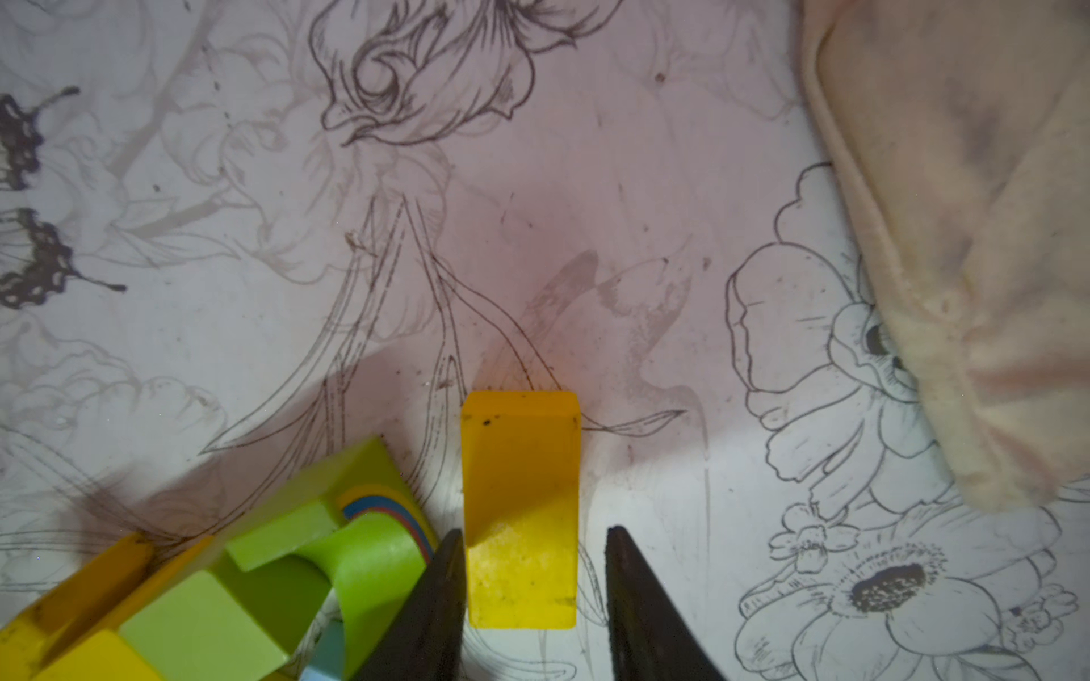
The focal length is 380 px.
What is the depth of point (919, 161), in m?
0.087
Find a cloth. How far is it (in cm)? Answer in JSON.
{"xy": [973, 235], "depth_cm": 8.8}
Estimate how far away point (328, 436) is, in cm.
11.2
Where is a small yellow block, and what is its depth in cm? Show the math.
Location: (519, 472)
Edge pixels: (464, 510), (578, 510)
Size in pixels = 578 - 464 = 114 px
Physical size: about 2.8 cm
Distance = focal length * physical size / size in pixels = 380 * 2.8 / 114 = 9.3 cm
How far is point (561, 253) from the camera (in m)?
0.102
